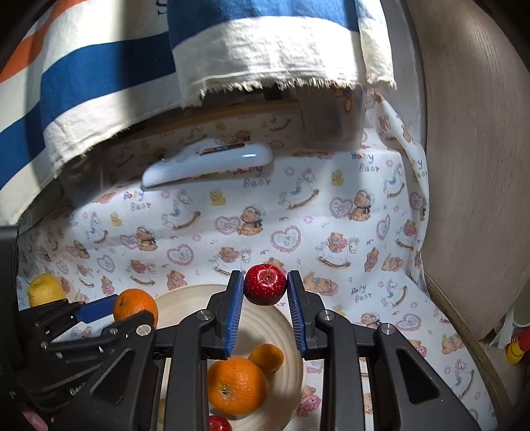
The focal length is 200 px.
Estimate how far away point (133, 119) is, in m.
0.165
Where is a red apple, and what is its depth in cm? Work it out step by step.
Pixel: (265, 281)
Endpoints: (265, 263), (265, 305)
Apparent size = 305 - 263 = 42 px
True size ≈ 2.5 cm
Distance from the camera = focal length · true size / apparent size = 200 · 2.5 / 42 = 11.9 cm
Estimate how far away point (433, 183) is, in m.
0.190
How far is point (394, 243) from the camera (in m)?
0.250
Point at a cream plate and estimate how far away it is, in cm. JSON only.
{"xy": [260, 324], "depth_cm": 19.1}
